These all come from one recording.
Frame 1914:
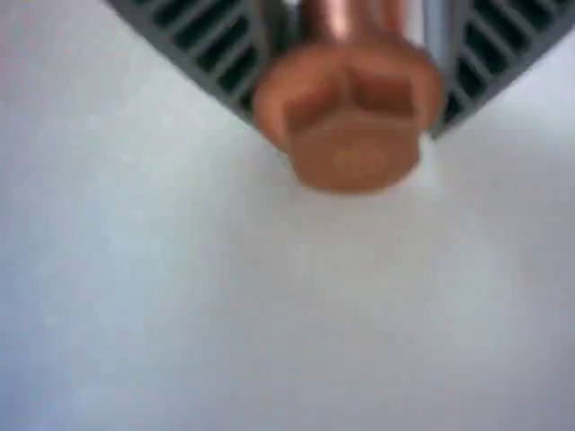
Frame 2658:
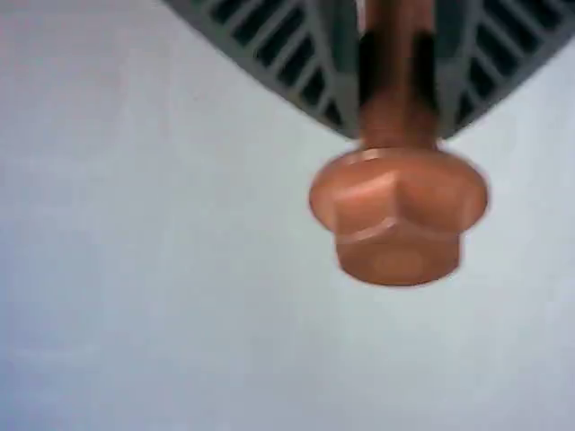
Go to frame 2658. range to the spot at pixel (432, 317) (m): 0.299
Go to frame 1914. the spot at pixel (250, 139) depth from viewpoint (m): 0.120
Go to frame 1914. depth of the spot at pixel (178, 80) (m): 0.113
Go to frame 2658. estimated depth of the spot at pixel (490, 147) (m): 0.315
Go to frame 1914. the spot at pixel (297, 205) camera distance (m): 0.131
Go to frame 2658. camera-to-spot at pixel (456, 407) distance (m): 0.292
